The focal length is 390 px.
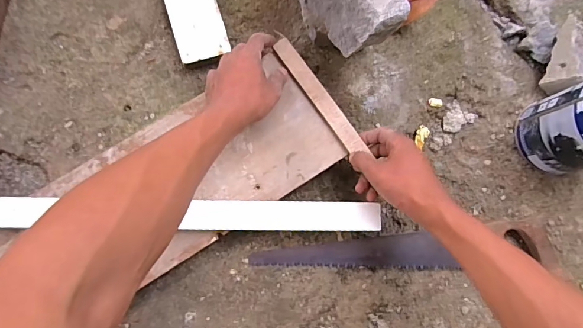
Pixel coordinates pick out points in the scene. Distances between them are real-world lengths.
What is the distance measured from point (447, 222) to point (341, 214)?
5.42 inches

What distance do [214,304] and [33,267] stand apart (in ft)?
1.099

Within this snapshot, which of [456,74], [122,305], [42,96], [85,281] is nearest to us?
[85,281]

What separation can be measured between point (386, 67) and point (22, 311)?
505mm

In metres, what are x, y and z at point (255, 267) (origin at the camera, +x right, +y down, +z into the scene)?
(-0.047, 0.136, 0.507)

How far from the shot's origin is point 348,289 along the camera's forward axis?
0.517 meters

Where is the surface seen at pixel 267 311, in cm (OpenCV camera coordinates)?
(-3.1, 19.1, 50.0)

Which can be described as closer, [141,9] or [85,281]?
[85,281]

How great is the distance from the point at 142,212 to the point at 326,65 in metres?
0.378

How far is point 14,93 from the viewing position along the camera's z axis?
505 mm

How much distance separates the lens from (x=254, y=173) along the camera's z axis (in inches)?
19.30

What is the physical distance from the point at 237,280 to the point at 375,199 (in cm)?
20.6

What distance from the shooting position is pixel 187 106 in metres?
0.507

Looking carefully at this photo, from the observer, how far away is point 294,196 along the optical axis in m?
0.523

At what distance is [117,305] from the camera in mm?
223

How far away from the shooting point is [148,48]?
0.530 metres

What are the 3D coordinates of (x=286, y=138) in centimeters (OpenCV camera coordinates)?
(-0.7, -3.3, 50.0)

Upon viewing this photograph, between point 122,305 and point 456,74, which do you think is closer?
point 122,305

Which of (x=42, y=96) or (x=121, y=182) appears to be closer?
(x=121, y=182)

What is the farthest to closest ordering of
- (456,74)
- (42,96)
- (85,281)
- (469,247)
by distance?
(456,74)
(42,96)
(469,247)
(85,281)

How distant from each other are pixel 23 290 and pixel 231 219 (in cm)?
29.8

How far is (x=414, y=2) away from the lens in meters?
0.528

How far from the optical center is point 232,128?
376mm
